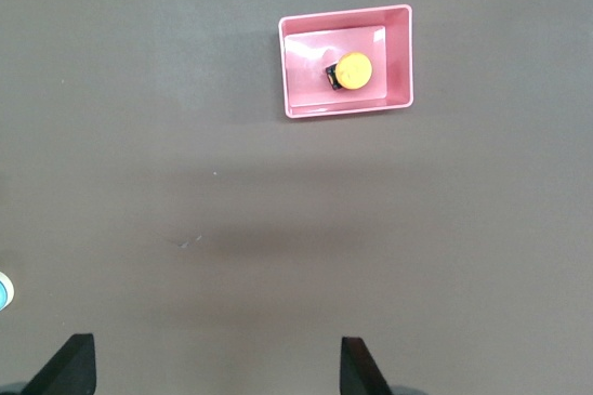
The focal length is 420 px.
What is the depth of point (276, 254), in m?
0.59
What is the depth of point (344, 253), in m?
0.58
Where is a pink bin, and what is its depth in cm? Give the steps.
Pixel: (315, 39)
Edge pixels: (283, 68), (411, 55)
Span in the image = √((411 - 283)² + (68 - 55)²) = 129 px
Real span ≈ 15.2 cm
Distance = focal length × real span / span in the image = 420 × 15.2 / 129 = 49.5 cm
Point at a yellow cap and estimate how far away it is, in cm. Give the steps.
Pixel: (353, 68)
Edge pixels: (353, 52), (353, 89)
Span in the image = 89 - 52 = 37 px
Real span ≈ 3.9 cm
Distance = focal length × real span / span in the image = 420 × 3.9 / 37 = 44.3 cm
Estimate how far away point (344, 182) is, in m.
0.56
